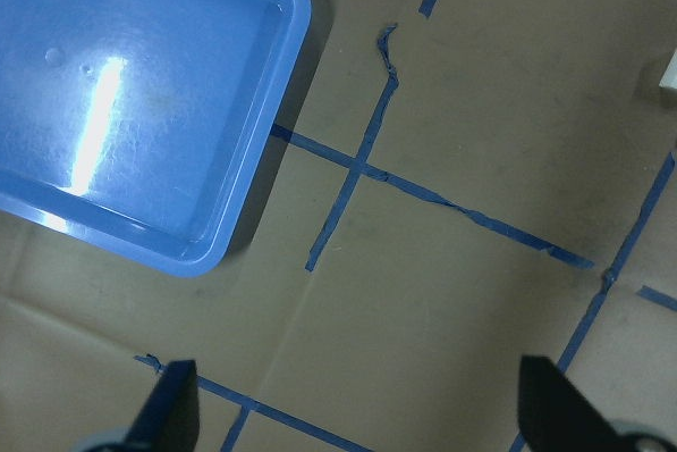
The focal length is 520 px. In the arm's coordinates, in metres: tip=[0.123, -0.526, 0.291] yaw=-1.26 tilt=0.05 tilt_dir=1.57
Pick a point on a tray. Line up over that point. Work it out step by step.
Tray: at (126, 43)
Spot straight below the gripper: (348, 220)
Gap right in the picture: about -0.185 m
Gap up in the picture: about 0.154 m
Picture right, in the arm's axes = (cos(yaw), sin(yaw)) = (cos(-1.26), sin(-1.26)) = (0.306, -0.952)
Picture up, in the arm's axes = (-sin(yaw), cos(yaw)) = (0.952, 0.306)
Move = gap right * picture right + gap up * picture up = -0.185 * (0.306, -0.952) + 0.154 * (0.952, 0.306) = (0.090, 0.223) m
New position = tip + move = (0.123, -0.526) + (0.090, 0.223) = (0.213, -0.303) m
Length of the move = sqrt(0.090^2 + 0.223^2) = 0.240 m
Lined up to begin with (within 0.02 m)? 0.240 >= 0.02, so no
